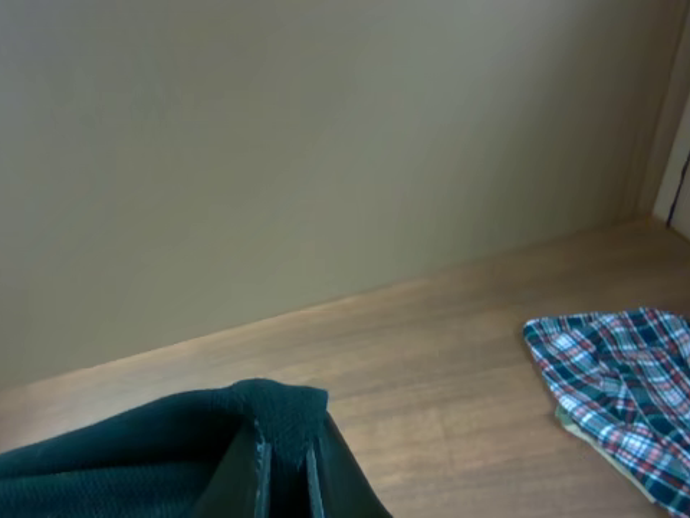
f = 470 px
> What distance is point (407,114) from the camera at?
Seen from the camera, point (407,114) lies at a depth of 71.2 centimetres.
> Tell which is farther away: point (383,151) or point (134,387).
From the camera's viewpoint, the farther of point (383,151) and point (134,387) is point (134,387).
> Tell me the distance between the camera and point (26,59).
Point (26,59) is at a depth of 56.9 centimetres.
> What is the distance between point (383,151) and point (268,451), measured point to point?
As the crow flies, point (383,151) to point (268,451) is 70.3 centimetres.
> What is the distance between the camera and point (268,451)?
Looking through the camera, point (268,451) is about 7.4 centimetres away.
> What distance separates point (416,264) from the camera?
In camera coordinates, point (416,264) has a depth of 90.9 centimetres.
> What's the depth to point (684,85)?
The estimated depth of point (684,85) from the camera is 75.0 centimetres.
